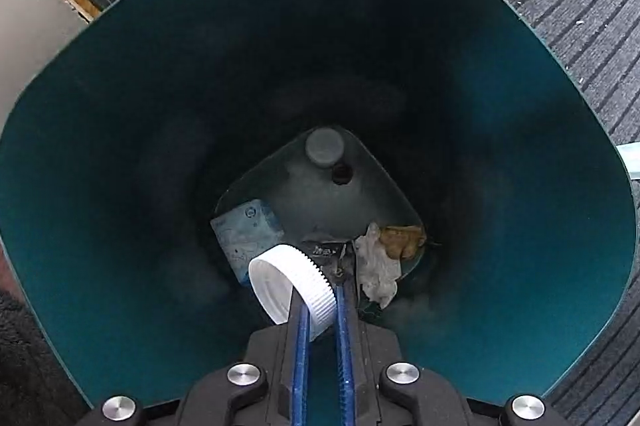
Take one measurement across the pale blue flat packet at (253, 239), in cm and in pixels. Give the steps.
Physical span ≈ 6.0 cm
Edges: (225, 254), (280, 226)
Span in pixels = √((280 - 225)² + (254 - 226)²) = 62 px
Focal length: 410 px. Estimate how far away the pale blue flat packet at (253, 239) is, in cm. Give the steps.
Distance = focal length × physical span / span in pixels = 410 × 6.0 / 62 = 39.7 cm
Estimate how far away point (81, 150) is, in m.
0.188
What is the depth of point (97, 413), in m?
0.061
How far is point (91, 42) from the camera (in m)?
0.148
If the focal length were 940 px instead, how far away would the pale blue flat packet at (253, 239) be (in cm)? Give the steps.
Distance = focal length × physical span / span in pixels = 940 × 6.0 / 62 = 91.0 cm
